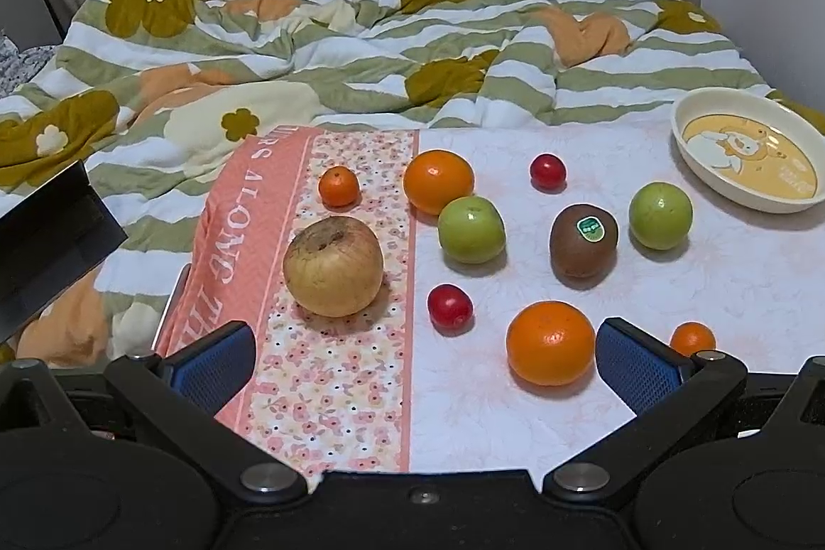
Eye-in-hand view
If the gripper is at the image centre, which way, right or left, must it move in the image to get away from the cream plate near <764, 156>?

Left.

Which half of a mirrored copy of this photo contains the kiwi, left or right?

Left.

